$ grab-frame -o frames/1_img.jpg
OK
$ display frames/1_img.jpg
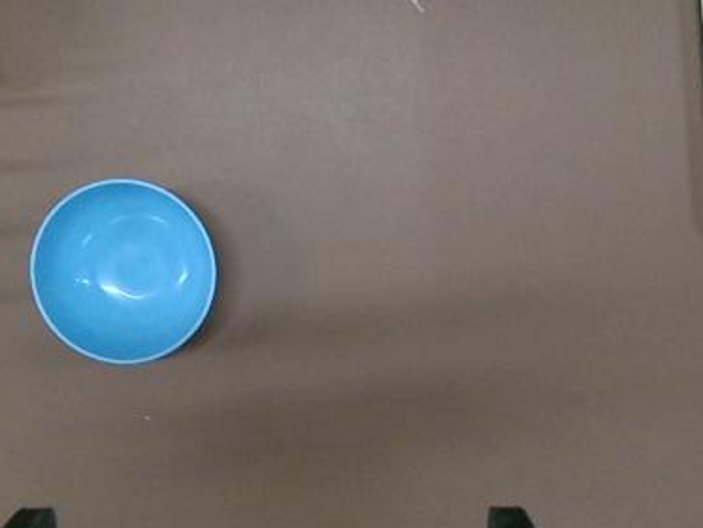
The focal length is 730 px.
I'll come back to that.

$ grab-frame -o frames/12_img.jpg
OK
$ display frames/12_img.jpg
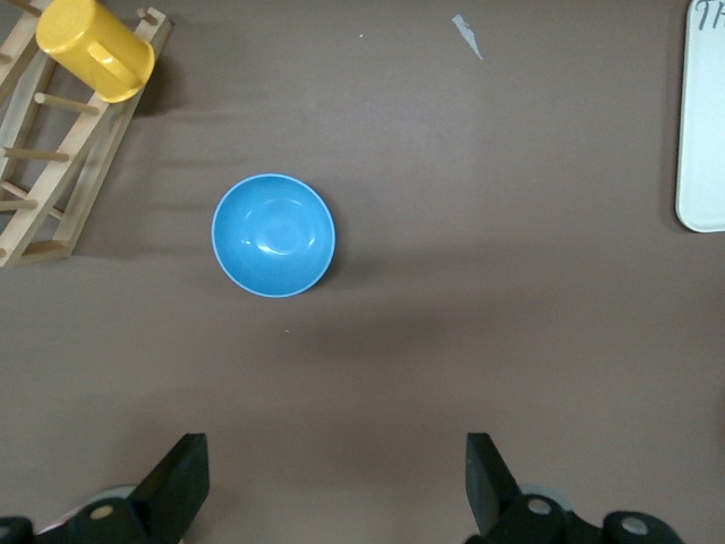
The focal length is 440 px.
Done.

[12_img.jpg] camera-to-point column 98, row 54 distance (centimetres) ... 38.5
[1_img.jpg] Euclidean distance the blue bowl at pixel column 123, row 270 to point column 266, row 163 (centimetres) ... 13.8
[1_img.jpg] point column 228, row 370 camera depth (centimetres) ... 58.2
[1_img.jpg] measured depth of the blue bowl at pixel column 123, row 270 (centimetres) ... 55.5
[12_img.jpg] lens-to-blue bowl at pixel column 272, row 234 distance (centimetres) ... 51.0
